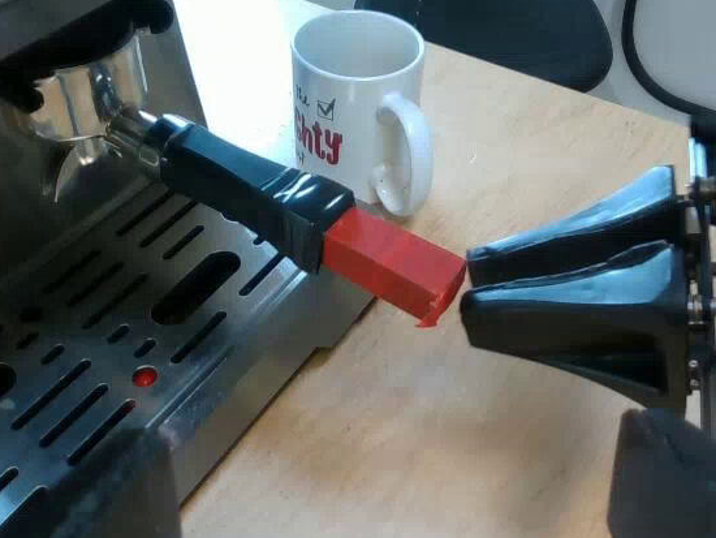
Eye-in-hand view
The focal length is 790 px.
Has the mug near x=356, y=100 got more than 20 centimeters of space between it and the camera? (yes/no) yes
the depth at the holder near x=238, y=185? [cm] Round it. The depth is 28 centimeters.
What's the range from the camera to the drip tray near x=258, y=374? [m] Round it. Around 0.36 meters.
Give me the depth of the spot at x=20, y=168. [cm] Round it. Roughly 36 centimeters.
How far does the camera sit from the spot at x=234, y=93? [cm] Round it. The spot at x=234, y=93 sits about 61 centimeters away.
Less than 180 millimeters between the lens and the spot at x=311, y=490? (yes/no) no
